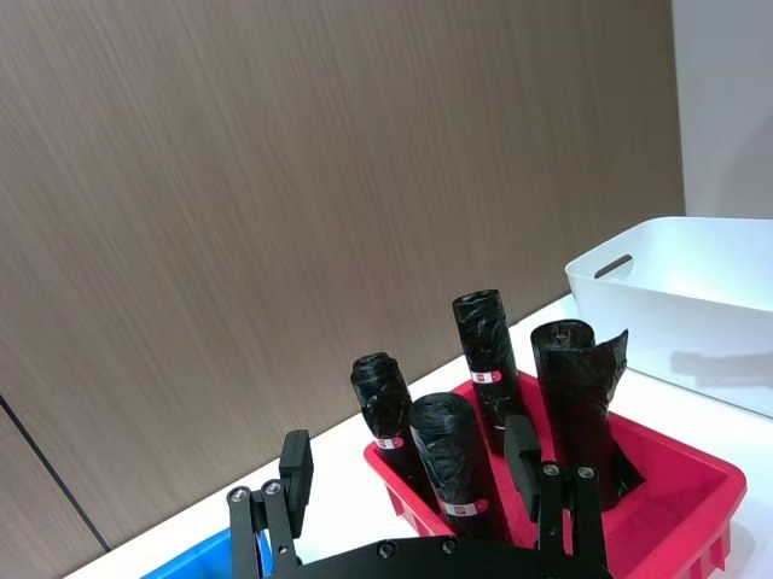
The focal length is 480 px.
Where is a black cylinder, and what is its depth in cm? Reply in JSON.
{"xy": [443, 427], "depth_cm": 29.0}
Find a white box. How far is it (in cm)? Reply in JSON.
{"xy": [685, 282], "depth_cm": 62.8}
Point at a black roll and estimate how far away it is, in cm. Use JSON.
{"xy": [382, 392], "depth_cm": 37.9}
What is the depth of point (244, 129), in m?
0.499
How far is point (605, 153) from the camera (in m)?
0.737
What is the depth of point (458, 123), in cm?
61.3
